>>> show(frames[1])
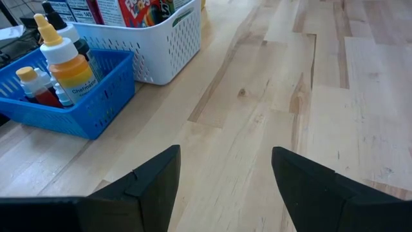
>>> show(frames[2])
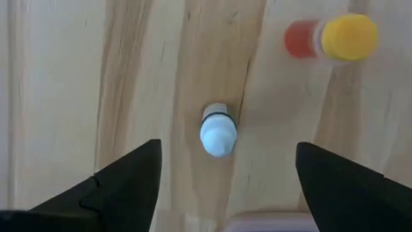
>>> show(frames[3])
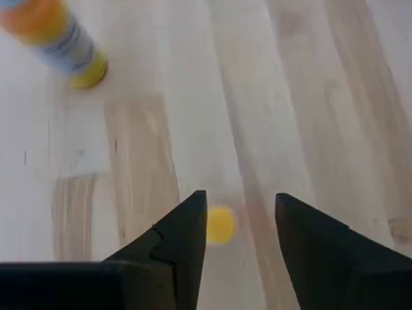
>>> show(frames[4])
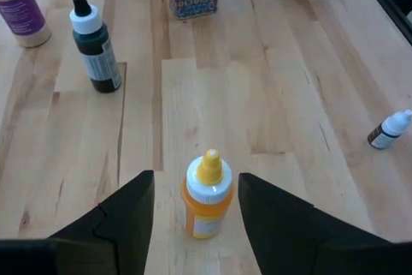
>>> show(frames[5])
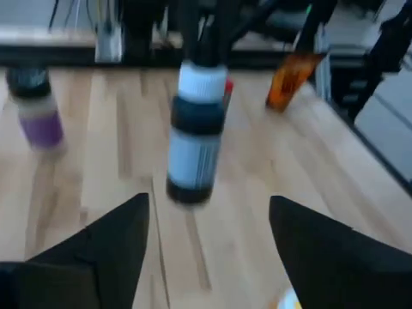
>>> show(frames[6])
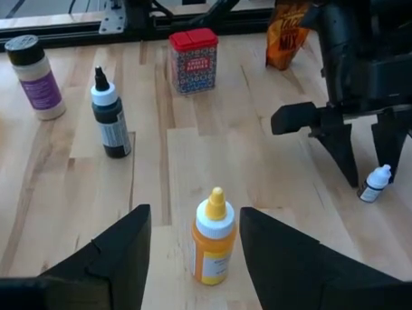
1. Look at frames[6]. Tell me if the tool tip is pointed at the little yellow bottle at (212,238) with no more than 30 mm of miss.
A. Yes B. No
B
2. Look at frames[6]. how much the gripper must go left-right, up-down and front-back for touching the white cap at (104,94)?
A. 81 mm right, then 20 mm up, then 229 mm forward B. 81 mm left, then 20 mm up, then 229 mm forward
B
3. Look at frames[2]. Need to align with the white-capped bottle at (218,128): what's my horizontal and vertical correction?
4 mm left, then 0 mm up.
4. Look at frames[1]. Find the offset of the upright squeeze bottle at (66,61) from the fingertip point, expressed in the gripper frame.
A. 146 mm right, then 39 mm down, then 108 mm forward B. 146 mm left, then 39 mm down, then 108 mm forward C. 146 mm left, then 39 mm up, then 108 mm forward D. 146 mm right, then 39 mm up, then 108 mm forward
C
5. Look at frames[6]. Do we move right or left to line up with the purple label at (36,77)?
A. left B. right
A
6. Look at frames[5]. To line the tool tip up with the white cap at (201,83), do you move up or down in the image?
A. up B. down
A
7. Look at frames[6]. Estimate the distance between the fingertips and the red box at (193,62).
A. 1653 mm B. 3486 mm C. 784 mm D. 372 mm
D
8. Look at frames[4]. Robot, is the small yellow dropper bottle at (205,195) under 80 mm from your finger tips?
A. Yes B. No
A
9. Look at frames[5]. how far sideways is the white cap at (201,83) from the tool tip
1 mm left.
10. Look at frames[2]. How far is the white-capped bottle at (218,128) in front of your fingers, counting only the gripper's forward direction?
21 mm.
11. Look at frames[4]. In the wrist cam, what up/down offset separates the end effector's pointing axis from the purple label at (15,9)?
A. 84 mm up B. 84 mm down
A
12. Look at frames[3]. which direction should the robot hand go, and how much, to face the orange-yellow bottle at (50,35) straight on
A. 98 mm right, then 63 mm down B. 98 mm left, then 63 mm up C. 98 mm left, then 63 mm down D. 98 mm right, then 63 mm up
B
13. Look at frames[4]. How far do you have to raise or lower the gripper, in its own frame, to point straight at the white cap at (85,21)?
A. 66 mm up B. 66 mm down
A
